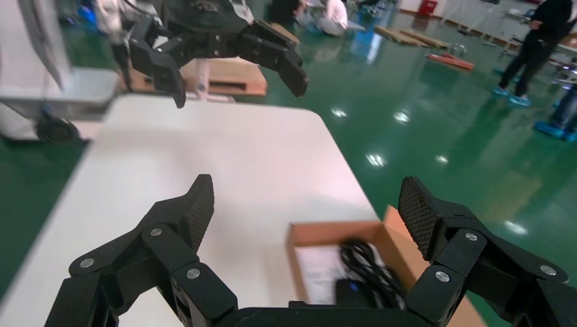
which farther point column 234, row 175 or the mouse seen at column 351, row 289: point column 234, row 175
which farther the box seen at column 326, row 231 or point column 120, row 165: point column 120, row 165
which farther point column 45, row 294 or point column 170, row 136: point column 170, row 136
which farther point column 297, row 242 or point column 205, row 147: point column 205, row 147
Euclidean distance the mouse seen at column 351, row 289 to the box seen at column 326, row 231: 10 cm
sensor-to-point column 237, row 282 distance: 44 cm
